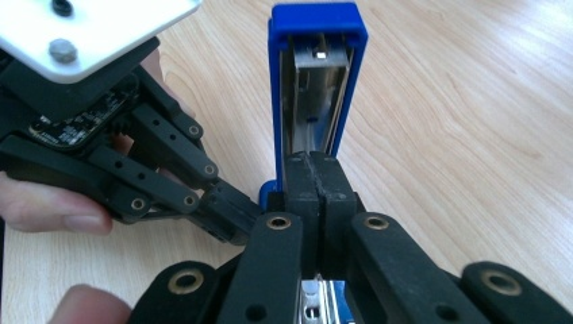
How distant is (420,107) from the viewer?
0.24 m

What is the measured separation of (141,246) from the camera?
0.580ft

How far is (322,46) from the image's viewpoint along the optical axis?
0.264 feet

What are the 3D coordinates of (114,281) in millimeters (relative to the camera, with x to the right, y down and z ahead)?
(-98, 68, 166)

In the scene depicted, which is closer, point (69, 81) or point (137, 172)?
point (69, 81)

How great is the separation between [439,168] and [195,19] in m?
0.27

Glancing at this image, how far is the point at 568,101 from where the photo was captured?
0.24 m

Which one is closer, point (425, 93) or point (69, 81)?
point (69, 81)

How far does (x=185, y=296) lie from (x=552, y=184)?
25.1cm

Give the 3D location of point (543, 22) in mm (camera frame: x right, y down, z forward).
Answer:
(271, -147, 307)

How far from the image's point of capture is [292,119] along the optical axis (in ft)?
0.32

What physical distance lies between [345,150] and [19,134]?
7.01 inches

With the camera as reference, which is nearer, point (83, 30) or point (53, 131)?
point (83, 30)

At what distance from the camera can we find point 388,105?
0.24 m

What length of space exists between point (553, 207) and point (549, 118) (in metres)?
0.09

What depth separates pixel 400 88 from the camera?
9.92 inches

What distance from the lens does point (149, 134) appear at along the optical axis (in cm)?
13.8

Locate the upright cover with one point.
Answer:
(318, 74)
